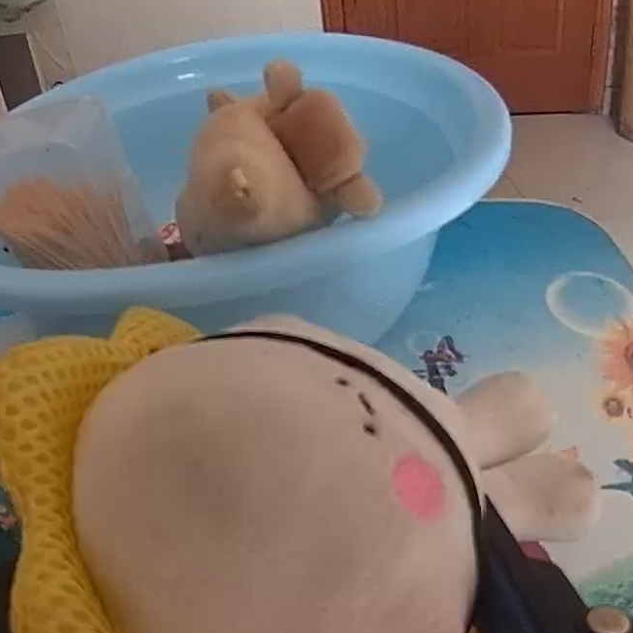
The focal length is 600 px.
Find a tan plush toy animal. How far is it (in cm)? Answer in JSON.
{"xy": [256, 185], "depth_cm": 13.4}
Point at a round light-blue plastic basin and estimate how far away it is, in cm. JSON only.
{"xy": [434, 124], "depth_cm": 25.6}
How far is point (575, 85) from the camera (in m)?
1.568
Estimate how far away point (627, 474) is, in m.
0.192
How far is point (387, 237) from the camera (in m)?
0.155
